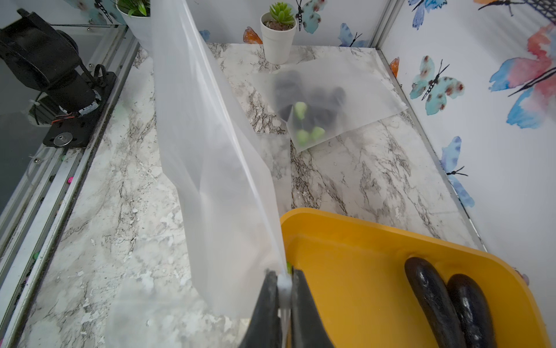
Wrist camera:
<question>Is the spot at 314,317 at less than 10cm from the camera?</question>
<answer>Yes.</answer>
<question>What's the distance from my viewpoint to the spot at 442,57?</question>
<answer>44.7cm.</answer>
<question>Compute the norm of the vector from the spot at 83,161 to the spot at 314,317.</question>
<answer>48.1cm.</answer>
